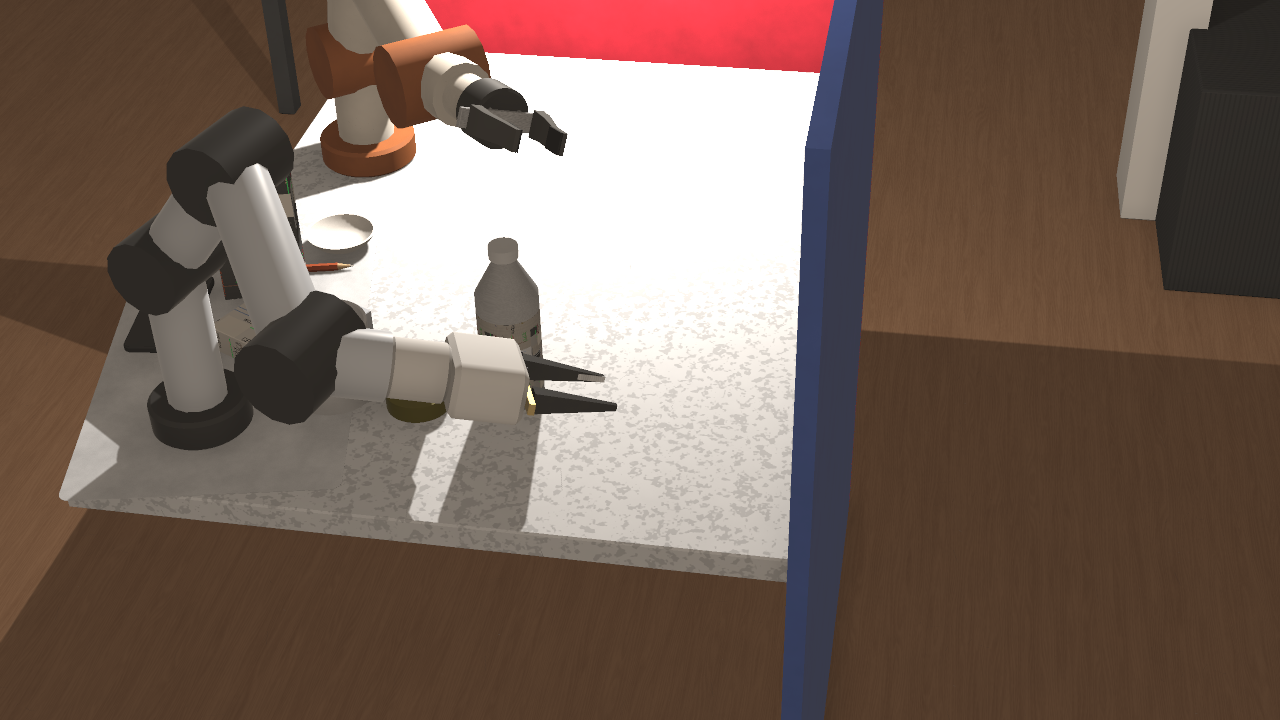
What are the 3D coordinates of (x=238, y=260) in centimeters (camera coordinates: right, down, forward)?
(-34.2, -8.5, 147.1)

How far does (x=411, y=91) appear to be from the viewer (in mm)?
1808

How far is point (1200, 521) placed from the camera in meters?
2.79

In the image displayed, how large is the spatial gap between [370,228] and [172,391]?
0.40 m

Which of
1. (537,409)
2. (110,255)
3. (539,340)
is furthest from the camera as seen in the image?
(539,340)

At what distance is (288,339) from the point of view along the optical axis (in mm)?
1392

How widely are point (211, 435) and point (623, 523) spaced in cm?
43.0

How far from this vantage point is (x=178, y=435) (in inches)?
68.01

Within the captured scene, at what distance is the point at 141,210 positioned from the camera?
11.965 feet

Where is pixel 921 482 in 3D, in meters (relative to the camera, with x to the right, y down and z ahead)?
(0.470, 0.204, 2.885)

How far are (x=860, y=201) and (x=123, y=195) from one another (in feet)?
6.93

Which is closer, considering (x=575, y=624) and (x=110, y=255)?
(x=110, y=255)

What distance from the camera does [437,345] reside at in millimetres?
1454

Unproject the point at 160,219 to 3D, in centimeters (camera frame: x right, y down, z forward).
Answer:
(-44.5, -13.0, 160.6)

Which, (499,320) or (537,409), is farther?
(499,320)

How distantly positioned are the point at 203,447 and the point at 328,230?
41.2 centimetres

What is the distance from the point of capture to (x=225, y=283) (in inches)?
76.64

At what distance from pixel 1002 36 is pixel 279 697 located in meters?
2.56

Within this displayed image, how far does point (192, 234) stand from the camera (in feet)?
5.21

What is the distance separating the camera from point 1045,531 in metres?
2.78

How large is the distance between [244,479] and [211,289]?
34.9 cm

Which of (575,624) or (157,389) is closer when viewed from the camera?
(157,389)

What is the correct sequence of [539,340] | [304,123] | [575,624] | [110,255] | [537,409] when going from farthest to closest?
1. [304,123]
2. [575,624]
3. [539,340]
4. [110,255]
5. [537,409]
